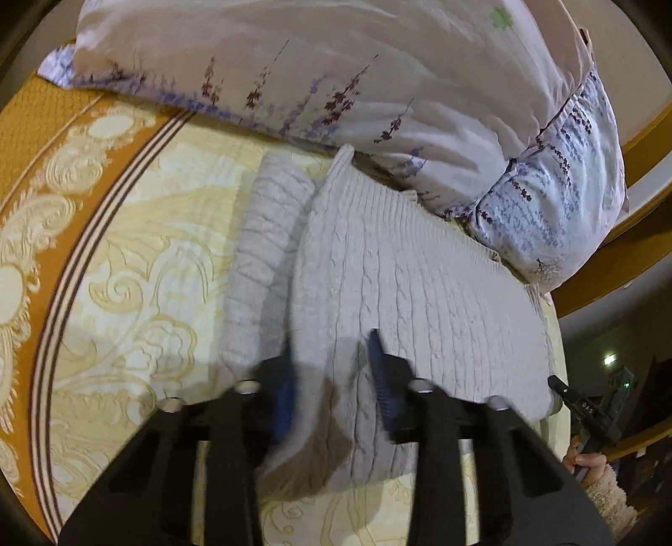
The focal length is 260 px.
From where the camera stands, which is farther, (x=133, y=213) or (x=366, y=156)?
(x=366, y=156)

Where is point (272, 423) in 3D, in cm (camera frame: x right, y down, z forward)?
(-1.9, 4.5, 6.6)

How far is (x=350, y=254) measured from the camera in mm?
164

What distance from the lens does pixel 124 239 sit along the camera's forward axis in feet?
0.339

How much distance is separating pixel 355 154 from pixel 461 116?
11.0 centimetres

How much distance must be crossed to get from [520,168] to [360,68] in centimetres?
25.9

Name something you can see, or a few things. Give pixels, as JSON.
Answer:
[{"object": "fuzzy cuff", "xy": [612, 495]}]

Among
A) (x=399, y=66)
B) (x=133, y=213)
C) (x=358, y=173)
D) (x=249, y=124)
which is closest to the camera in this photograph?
(x=133, y=213)

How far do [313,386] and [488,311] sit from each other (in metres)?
0.221

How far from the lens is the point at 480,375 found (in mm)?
181

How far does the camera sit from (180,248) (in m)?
0.121

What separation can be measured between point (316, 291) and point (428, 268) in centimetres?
11.9

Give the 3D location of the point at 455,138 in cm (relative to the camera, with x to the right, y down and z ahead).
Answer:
(11.2, -12.5, 19.9)

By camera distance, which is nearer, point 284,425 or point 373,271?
point 284,425

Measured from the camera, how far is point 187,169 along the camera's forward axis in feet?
0.468

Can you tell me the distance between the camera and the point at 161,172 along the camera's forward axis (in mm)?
131

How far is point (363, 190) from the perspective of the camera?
210 mm

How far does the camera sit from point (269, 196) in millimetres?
138
